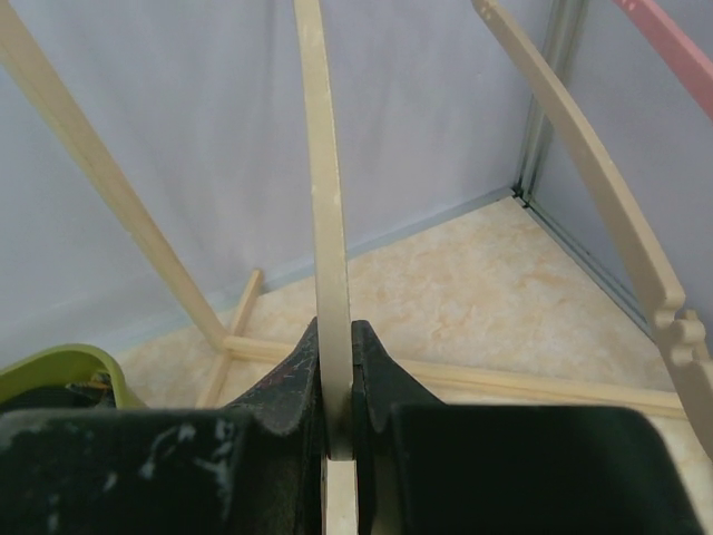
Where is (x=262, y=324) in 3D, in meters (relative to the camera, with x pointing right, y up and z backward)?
(-0.137, -0.079, -0.638)

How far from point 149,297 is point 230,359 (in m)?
0.160

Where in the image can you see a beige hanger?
(324, 223)

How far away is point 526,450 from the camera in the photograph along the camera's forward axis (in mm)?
32

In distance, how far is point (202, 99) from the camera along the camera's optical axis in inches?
18.59

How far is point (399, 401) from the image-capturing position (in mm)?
82

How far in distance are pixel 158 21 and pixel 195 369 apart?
0.422 metres

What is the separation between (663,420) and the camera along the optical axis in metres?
0.492

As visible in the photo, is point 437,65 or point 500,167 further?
point 500,167

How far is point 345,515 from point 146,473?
0.511 m

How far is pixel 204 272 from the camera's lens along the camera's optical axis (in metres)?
0.647

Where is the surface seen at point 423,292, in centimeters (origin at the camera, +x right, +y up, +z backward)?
(9.9, -3.1, -64.2)

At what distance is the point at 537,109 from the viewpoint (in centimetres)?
64.9

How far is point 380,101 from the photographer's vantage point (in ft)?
1.828

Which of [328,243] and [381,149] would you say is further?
[381,149]

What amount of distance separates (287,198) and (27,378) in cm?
36.4

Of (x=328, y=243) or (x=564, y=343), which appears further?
(x=564, y=343)

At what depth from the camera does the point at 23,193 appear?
466 millimetres
